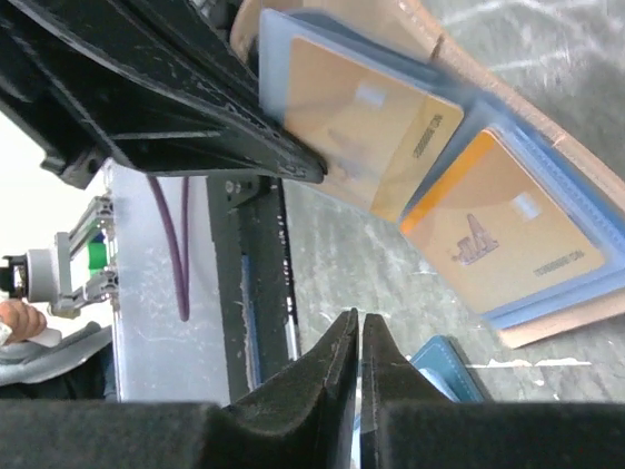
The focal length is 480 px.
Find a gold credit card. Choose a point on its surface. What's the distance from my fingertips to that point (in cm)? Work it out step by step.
Where the fingertips would meet: at (359, 323), depth ≈ 14.9 cm
Gold credit card: at (370, 120), depth ≈ 15.6 cm
Forward = object depth − fingertip depth = 15.6 − 14.9 = 0.7 cm
Right of the fingertips ≈ 0.3 cm
Down from the fingertips ≈ -6.4 cm
Straight-line distance = √(forward² + right² + down²) = √(0.7² + 0.3² + (-6.4)²) = 6.4 cm
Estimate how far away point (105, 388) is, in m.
1.074
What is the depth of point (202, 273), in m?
0.491
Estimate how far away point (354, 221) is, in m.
0.310
